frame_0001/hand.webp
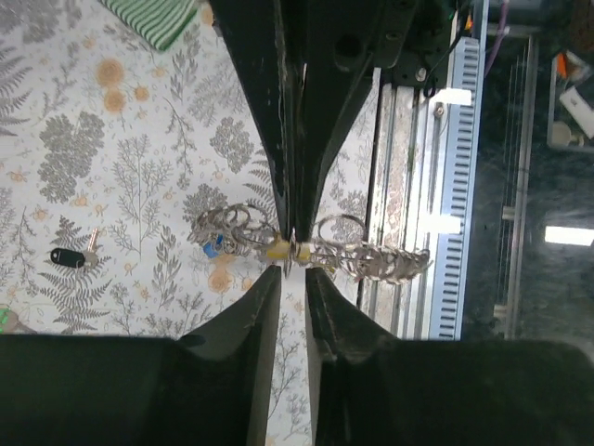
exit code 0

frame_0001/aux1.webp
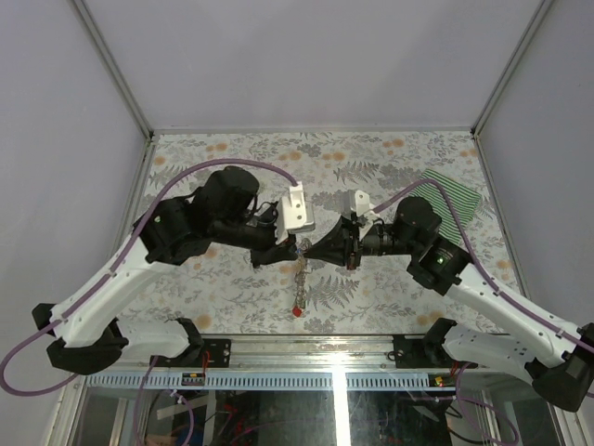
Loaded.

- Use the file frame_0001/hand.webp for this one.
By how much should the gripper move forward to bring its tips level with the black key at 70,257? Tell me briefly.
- Estimated 191 millimetres.
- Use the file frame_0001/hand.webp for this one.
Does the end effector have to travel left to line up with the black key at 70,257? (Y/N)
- Y
